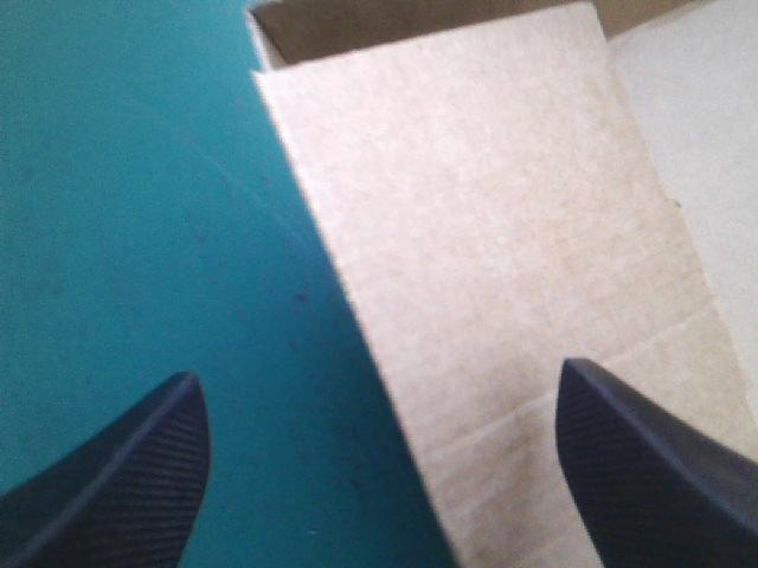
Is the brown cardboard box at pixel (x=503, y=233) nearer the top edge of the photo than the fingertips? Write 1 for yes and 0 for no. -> 1
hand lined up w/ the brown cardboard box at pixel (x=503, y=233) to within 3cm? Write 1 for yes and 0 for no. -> 0
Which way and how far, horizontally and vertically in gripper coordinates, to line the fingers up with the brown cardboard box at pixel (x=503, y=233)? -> 2.8cm to the right; 2.9cm up
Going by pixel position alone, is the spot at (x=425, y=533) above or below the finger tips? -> below
